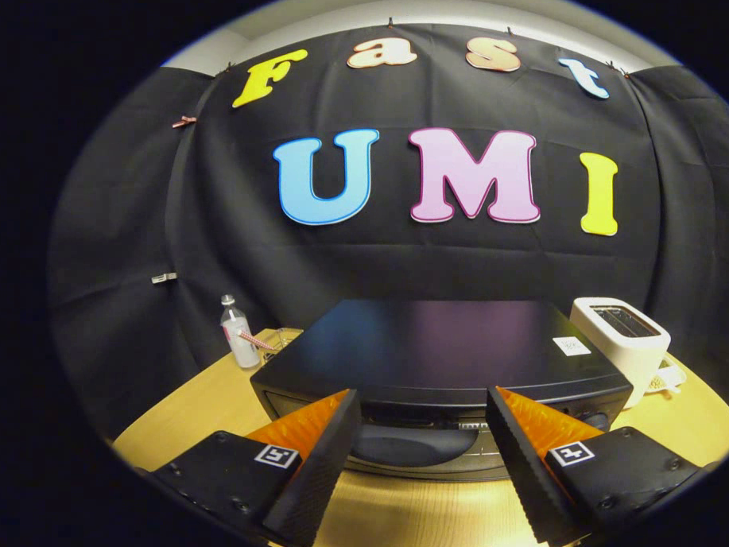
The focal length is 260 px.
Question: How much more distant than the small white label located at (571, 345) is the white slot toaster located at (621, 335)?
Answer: About 3.2 cm.

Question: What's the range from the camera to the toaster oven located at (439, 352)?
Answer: About 21.3 cm.

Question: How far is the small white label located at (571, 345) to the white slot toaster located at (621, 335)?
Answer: About 14.9 cm.

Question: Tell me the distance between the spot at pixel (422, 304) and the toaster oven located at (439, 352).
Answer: About 13.0 cm.

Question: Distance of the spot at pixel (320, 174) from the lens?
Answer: About 69.1 cm.

